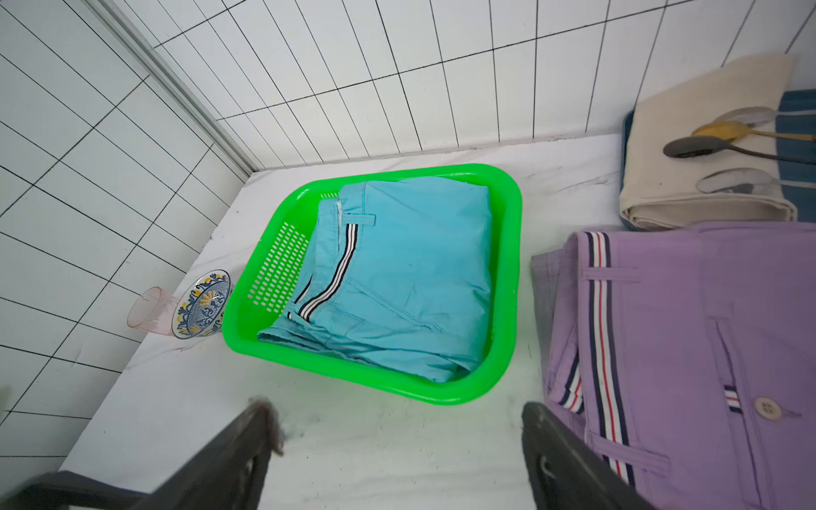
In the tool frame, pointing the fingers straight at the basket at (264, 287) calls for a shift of 0.212 meters to the left and 0.151 meters down.
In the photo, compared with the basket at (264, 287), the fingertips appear lower.
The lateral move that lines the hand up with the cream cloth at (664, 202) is 0.289 meters to the right.
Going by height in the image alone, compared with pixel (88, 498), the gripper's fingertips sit higher.
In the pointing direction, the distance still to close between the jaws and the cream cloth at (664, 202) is 0.245 meters.
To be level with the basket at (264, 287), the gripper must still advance 0.309 meters.
